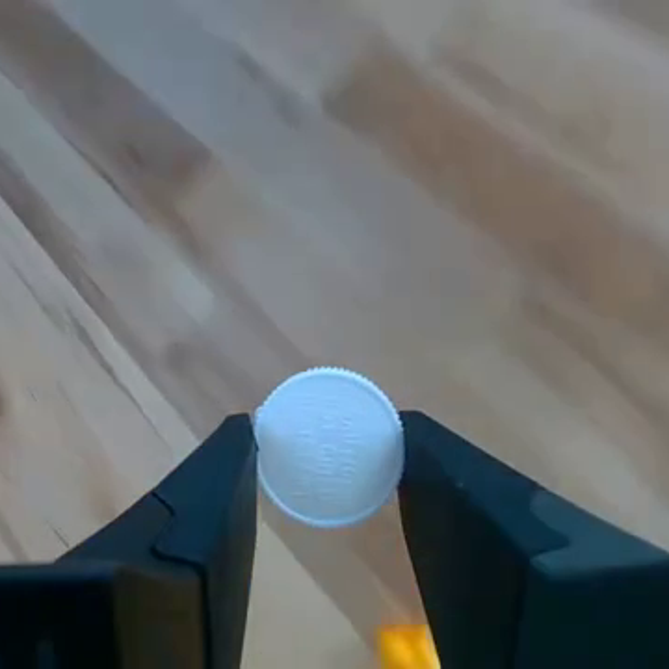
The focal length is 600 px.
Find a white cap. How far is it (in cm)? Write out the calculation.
Pixel: (326, 419)
Edge pixels: (322, 368), (337, 527)
Size in the image = sqrt((337 - 322)^2 + (527 - 368)^2) = 160 px
Actual size: about 2.6 cm
Depth = focal length * actual size / size in the image = 600 * 2.6 / 160 = 9.8 cm
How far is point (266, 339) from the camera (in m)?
0.24
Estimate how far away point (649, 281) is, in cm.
19.7
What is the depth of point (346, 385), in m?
0.10
